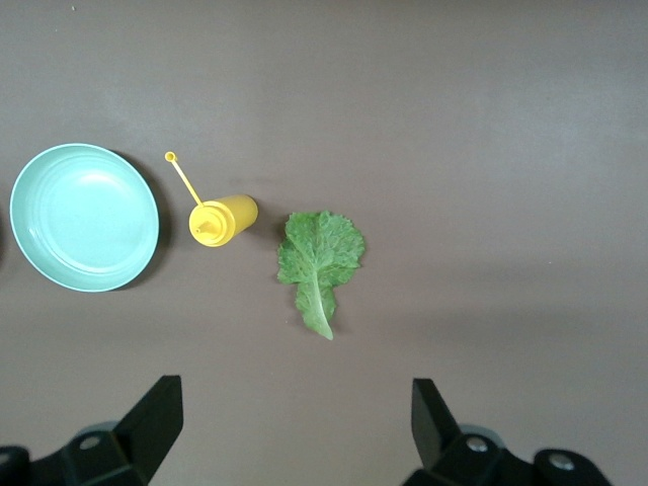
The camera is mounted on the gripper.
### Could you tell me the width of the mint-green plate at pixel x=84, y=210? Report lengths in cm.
I'd put it at 19.8 centimeters.

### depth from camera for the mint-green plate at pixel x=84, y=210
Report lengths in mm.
Somewhere near 534 millimeters.

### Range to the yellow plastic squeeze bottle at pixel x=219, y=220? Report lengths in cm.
Roughly 38.8 centimeters from the viewpoint.

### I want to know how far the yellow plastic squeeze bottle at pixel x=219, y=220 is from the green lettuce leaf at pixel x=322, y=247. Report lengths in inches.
About 6.8 inches.

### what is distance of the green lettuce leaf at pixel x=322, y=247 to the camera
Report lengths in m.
Maybe 0.527 meters.

